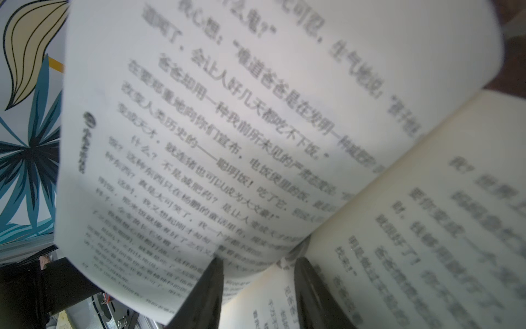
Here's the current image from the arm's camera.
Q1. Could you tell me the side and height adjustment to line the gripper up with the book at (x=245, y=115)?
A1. 0.5 cm to the left, then 7.4 cm up

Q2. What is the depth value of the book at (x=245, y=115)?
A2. approximately 5.7 cm

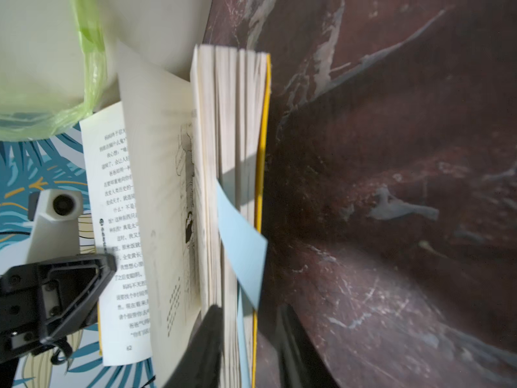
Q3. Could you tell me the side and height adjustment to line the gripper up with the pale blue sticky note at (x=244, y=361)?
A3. 0.3 cm to the left, then 4.2 cm down

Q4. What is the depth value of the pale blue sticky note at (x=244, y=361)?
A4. approximately 11.8 cm

